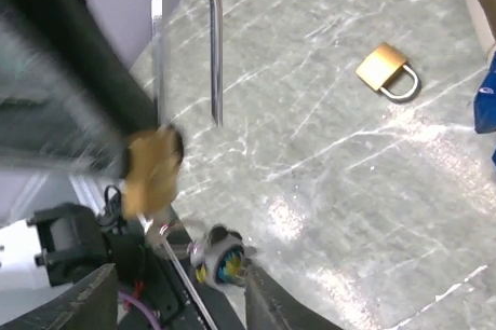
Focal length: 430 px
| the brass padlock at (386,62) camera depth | 393 mm |
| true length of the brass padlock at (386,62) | 60 mm |
